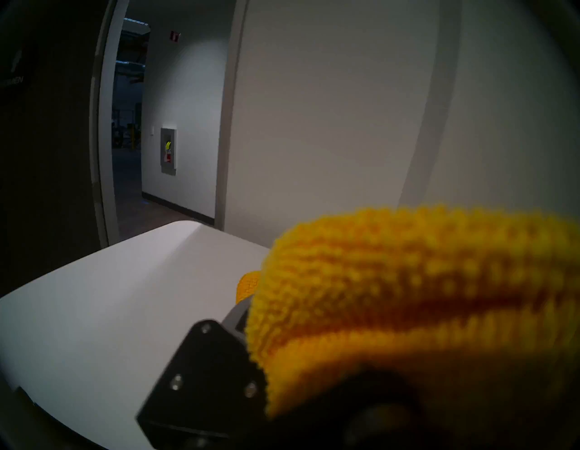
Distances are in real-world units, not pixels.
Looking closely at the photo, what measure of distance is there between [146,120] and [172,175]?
94.7cm

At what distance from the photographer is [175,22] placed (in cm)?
220.1

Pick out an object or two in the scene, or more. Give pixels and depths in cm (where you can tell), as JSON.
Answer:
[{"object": "white table", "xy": [109, 298], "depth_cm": 28.3}, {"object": "doorway", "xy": [128, 125], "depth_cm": 336.3}, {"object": "cloth", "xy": [407, 282]}]

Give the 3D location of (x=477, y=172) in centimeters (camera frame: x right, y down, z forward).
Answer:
(35.1, -9.9, 36.1)

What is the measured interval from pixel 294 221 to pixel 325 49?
0.384m

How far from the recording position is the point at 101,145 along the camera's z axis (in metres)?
0.989

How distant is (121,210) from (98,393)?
3.284 m

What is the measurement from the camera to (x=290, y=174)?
20.53 inches

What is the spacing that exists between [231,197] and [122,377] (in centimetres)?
49.0

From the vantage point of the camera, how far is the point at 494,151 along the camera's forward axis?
0.336 m

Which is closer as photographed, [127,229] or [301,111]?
[301,111]

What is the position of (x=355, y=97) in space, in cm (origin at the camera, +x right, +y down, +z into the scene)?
(13.3, -25.7, 41.6)

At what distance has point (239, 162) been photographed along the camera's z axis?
22.54 inches

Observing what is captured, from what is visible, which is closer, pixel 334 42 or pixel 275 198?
pixel 334 42

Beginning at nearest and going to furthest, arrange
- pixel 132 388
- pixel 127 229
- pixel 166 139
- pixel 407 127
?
1. pixel 132 388
2. pixel 407 127
3. pixel 127 229
4. pixel 166 139

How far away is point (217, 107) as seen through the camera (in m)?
2.281

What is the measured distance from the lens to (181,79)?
239.5cm

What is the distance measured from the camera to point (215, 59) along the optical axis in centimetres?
212.7
